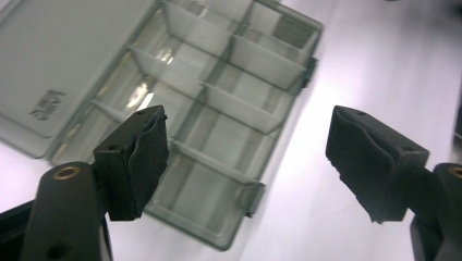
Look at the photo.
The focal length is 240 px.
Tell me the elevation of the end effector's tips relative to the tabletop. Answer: 0.098 meters
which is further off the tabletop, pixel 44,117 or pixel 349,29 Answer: pixel 44,117
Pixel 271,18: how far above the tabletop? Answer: 0.026 meters
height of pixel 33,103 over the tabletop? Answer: 0.018 meters
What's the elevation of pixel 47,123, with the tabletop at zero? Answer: 0.021 meters
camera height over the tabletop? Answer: 0.205 meters
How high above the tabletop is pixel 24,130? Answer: 0.019 meters
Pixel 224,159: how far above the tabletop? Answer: 0.000 meters
